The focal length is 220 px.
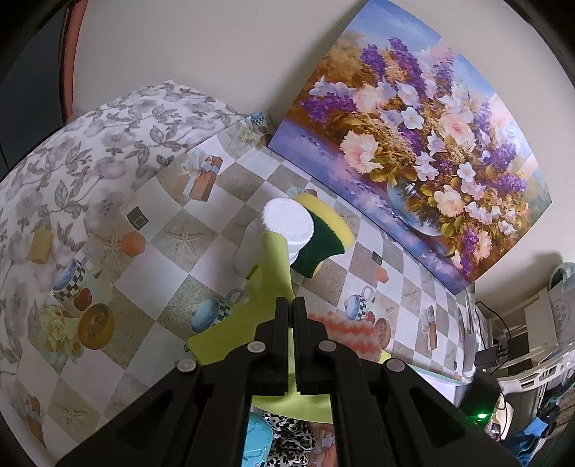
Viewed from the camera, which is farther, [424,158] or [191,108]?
[191,108]

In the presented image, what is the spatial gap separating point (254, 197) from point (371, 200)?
0.227m

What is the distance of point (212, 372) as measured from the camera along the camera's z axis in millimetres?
67

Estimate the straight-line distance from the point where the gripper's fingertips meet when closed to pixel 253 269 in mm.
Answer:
99

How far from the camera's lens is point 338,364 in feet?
0.221

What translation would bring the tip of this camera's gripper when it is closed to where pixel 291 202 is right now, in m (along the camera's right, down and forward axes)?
(0.005, -0.076, 0.073)

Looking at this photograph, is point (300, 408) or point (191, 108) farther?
point (191, 108)

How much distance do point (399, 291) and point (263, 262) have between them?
31.1cm

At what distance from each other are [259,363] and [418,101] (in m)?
0.420

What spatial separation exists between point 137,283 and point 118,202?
12.0cm

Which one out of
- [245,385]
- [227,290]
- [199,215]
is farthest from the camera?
[199,215]

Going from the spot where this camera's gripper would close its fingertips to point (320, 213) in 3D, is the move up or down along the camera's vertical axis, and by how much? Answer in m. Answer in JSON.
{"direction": "up", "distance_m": 0.069}

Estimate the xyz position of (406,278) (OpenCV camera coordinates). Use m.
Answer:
(0.235, 0.061, 0.385)

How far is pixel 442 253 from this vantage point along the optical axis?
1.336ft

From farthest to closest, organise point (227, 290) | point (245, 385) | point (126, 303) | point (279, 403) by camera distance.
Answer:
point (227, 290) > point (126, 303) > point (279, 403) > point (245, 385)

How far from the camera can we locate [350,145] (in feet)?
1.162

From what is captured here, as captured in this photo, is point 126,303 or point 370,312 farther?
point 370,312

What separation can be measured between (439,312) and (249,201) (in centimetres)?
45.1

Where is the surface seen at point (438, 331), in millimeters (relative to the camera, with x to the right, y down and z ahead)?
(319, 177, 359)

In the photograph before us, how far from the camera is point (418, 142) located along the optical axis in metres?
0.307

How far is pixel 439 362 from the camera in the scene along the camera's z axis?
1.059 ft

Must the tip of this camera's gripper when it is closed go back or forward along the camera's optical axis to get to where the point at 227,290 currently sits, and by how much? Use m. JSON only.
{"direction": "forward", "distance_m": 0.112}

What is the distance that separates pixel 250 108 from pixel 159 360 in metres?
0.505

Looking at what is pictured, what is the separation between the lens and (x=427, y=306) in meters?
0.375

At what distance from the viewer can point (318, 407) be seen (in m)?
0.116

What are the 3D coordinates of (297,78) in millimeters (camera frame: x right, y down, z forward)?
(22, -347, 356)

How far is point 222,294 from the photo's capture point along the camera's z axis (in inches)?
9.39
